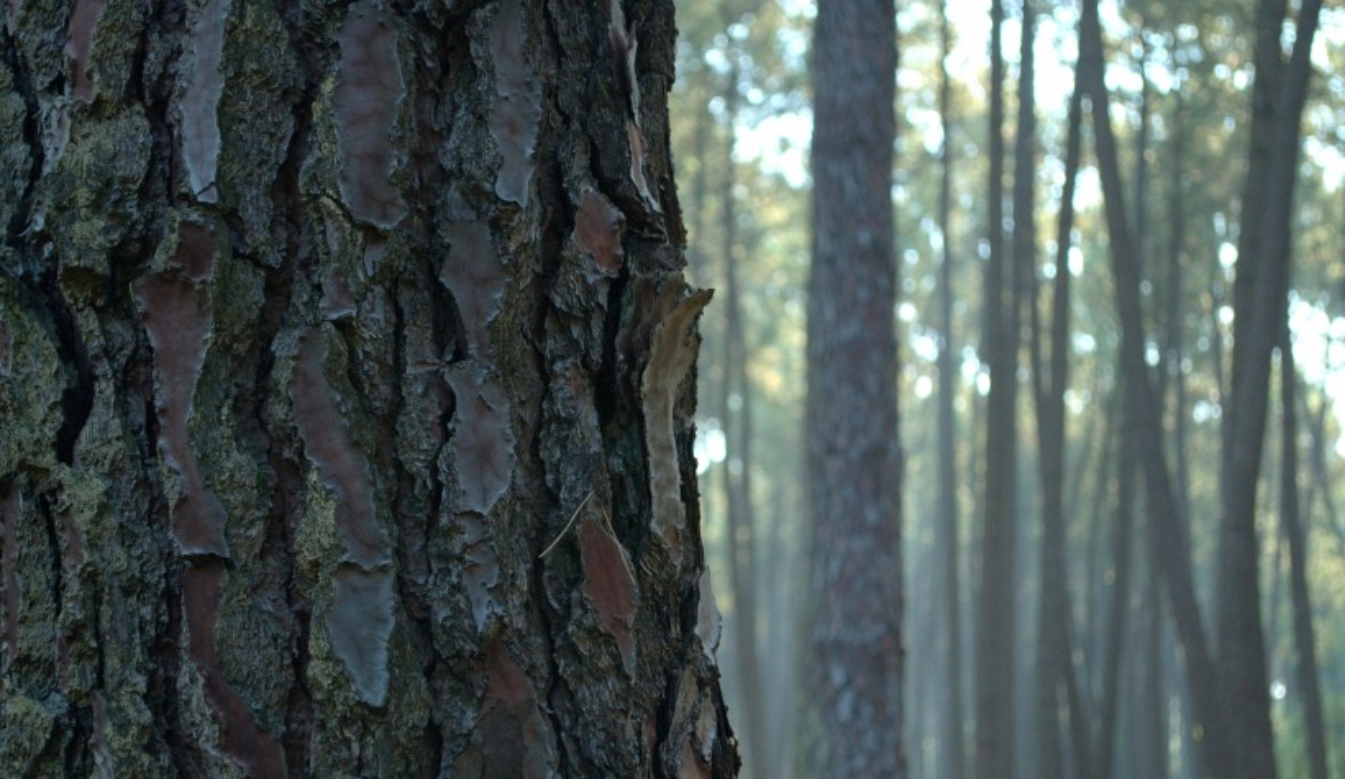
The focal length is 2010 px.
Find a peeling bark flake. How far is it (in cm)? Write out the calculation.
Pixel: (177, 382)
Edge pixels: (184, 225), (194, 553)
Apparent size = √((194 − 184)² + (553 − 225)²) = 328 px
Actual size ≈ 13.5 cm
Depth = focal length × actual size ÷ apparent size = 2010 × 13.5 ÷ 328 = 82.7 cm
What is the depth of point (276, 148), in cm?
83.8
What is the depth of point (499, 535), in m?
0.835
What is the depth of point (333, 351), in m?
0.827
